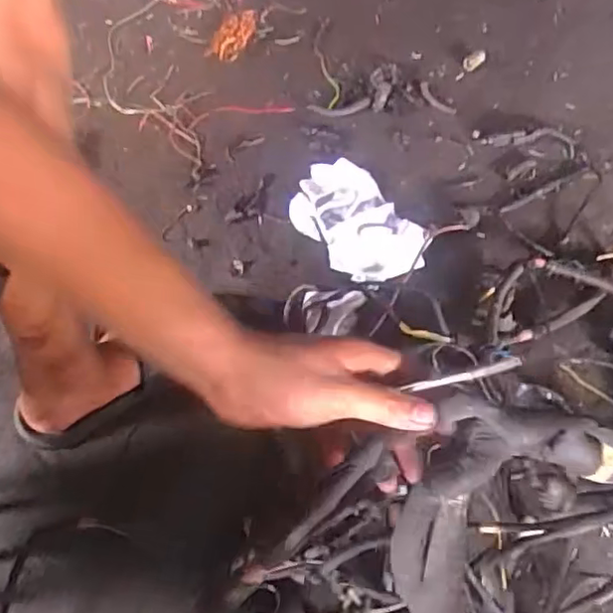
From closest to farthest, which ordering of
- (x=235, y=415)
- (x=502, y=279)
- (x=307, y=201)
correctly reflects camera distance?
(x=235, y=415) → (x=502, y=279) → (x=307, y=201)

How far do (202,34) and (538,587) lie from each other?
1.01 m

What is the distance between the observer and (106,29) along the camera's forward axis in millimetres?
1120

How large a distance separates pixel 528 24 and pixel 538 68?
11.5cm

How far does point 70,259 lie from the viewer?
37.7cm

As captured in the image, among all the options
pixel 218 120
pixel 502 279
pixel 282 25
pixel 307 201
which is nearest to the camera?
pixel 502 279

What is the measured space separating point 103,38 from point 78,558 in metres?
0.90

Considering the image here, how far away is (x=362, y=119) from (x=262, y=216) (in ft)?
0.82

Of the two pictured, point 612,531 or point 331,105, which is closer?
point 612,531

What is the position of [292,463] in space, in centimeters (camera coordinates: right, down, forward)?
(-1.7, 18.7, 72.0)

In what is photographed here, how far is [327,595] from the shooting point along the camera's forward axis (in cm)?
71.8

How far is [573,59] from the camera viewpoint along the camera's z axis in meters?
1.03

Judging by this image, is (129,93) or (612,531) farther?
(129,93)

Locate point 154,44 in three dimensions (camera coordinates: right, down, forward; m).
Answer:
(-0.277, -0.479, 1.103)

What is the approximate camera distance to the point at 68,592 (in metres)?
0.70

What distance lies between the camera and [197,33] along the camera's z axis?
1.09 m

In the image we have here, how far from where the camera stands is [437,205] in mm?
916

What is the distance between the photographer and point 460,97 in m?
1.02

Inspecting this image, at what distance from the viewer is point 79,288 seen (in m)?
0.38

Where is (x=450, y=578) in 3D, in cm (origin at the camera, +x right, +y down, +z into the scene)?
(8.8, 16.6, 36.9)

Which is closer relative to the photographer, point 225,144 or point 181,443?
point 181,443

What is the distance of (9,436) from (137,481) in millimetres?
184

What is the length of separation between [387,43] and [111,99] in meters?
0.49
